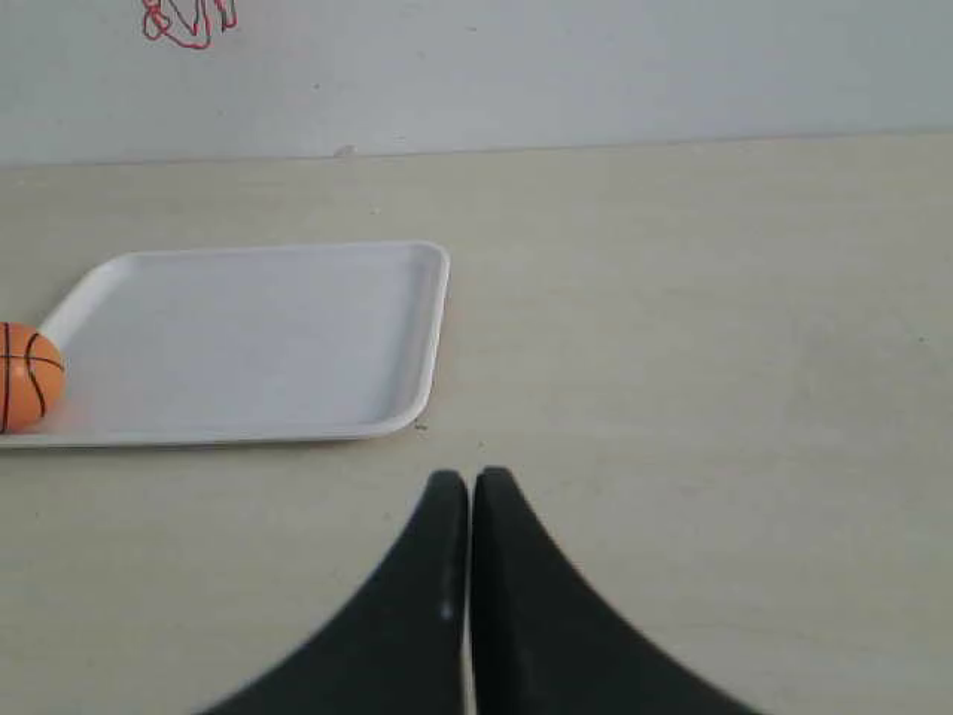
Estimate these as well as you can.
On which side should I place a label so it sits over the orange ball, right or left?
Left
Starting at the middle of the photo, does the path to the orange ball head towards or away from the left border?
Towards
